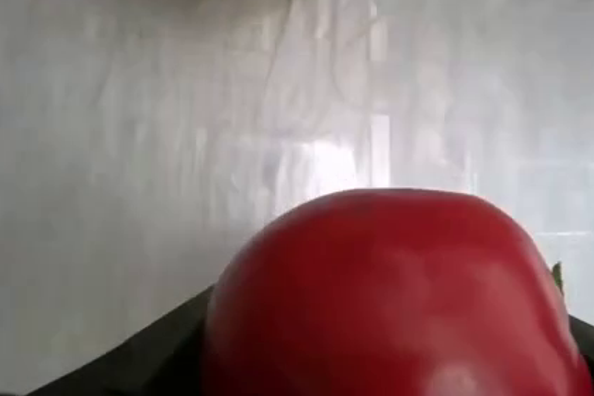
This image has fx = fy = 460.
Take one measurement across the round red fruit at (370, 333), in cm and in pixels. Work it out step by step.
Actual size ≈ 5.5 cm
Edge pixels: (206, 333), (570, 333)
Apparent size = 570 - 206 = 364 px
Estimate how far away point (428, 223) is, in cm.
6.9
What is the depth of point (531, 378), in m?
0.059
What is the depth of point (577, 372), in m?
0.064
